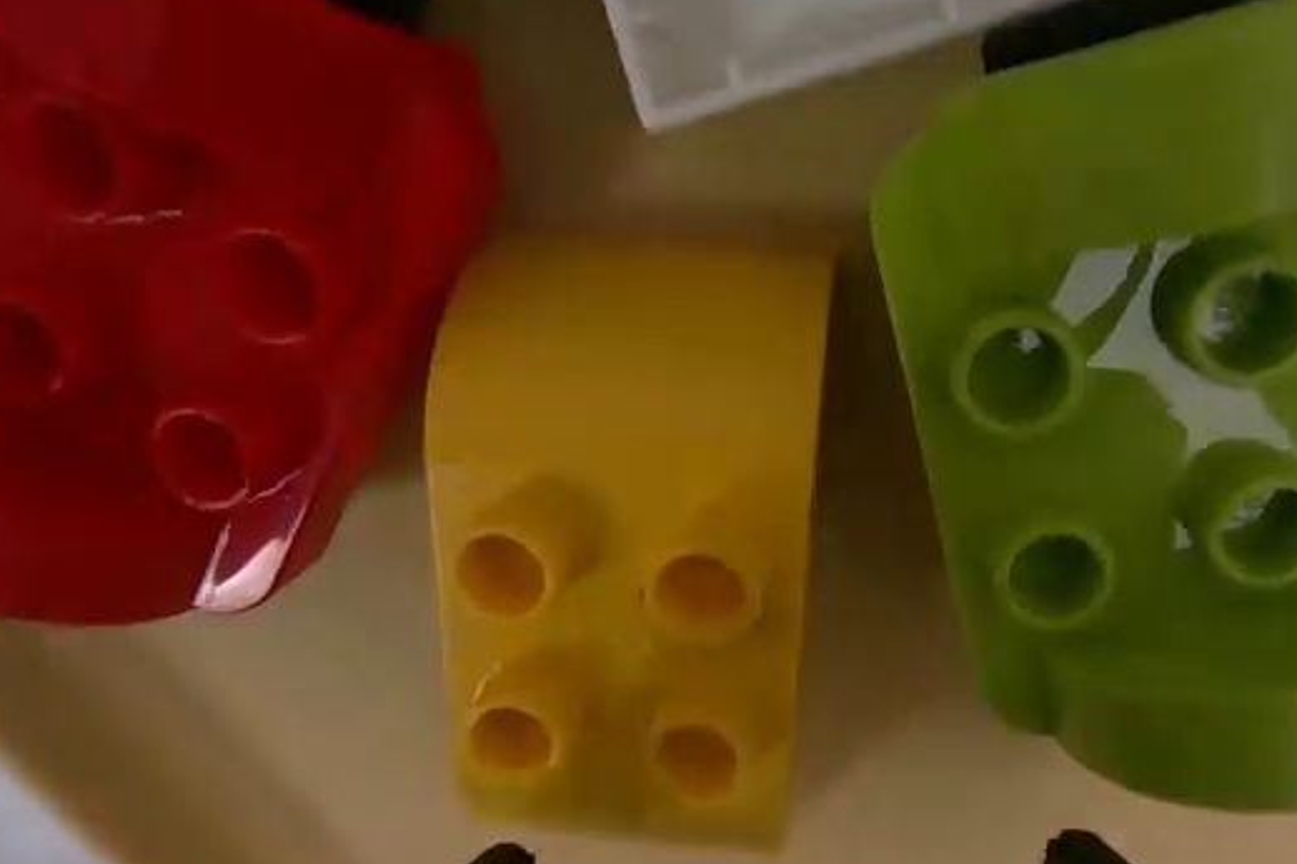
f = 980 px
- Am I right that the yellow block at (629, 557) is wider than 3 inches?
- no
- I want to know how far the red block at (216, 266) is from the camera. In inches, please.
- ~2.7 inches
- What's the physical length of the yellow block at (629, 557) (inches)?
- ~2.1 inches
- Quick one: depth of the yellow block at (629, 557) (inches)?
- ~3.2 inches
